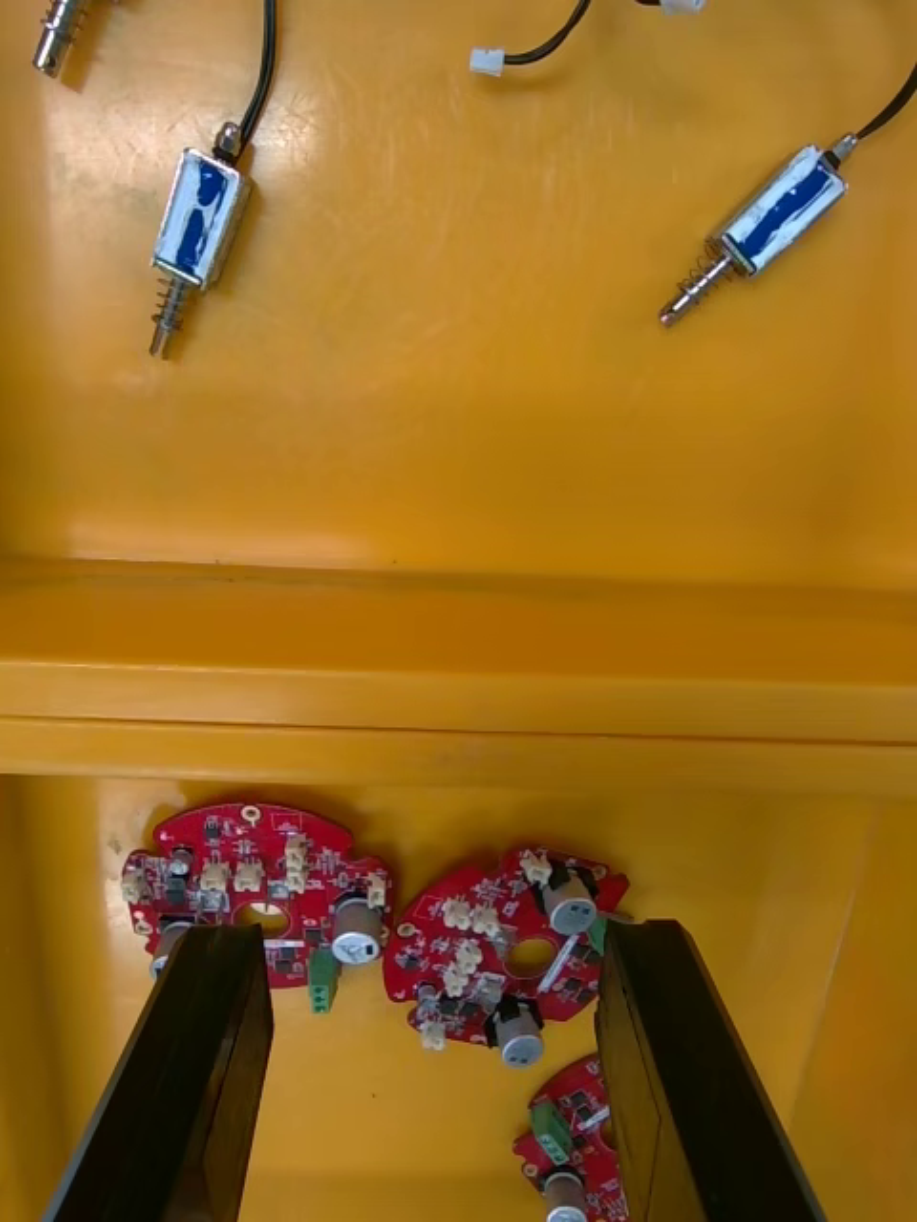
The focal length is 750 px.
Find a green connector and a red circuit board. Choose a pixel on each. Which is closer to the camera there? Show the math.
Green connector: at (549, 1127), depth ≈ 29.1 cm
Red circuit board: at (304, 867), depth ≈ 24.9 cm
Comparison: 24.9 < 29.1
Closer: red circuit board
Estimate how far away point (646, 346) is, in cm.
21.5
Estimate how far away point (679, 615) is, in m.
0.216
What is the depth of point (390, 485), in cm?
22.6
